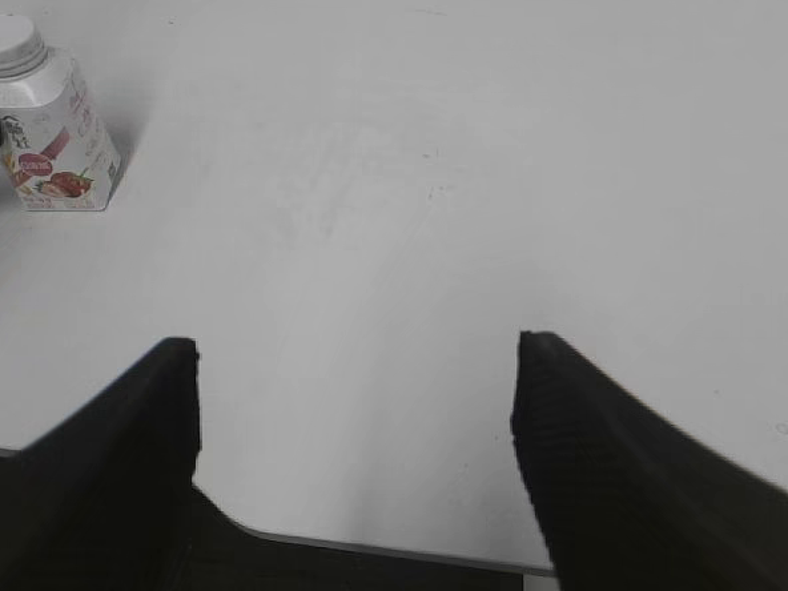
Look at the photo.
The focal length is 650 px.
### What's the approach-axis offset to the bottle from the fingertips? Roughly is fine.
about 29 cm

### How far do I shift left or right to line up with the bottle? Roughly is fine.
18 cm left

